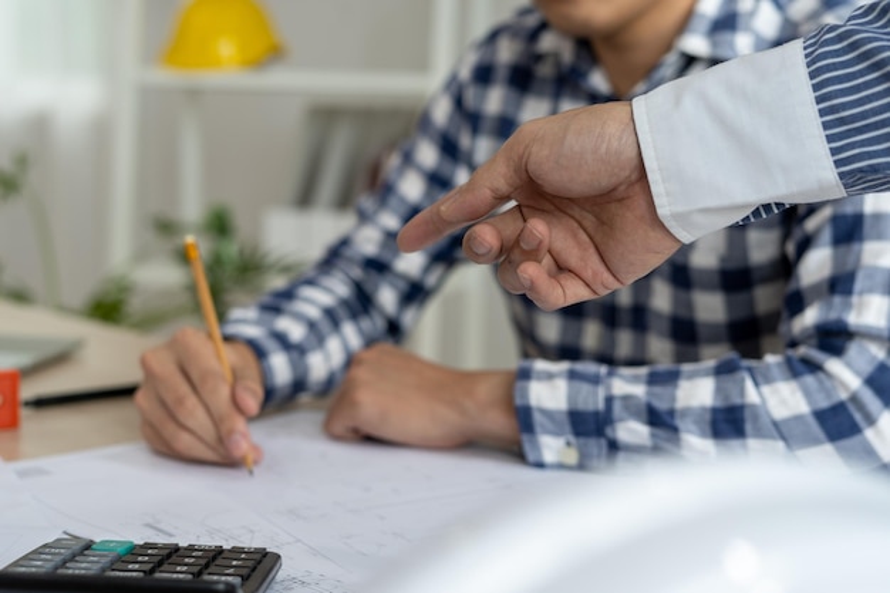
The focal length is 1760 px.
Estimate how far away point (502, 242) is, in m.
1.03
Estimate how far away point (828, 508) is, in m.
0.71
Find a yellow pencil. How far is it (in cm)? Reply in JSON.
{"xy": [209, 314], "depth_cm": 120.2}
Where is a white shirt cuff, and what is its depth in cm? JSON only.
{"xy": [734, 142], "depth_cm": 96.5}
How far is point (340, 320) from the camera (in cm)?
145.6
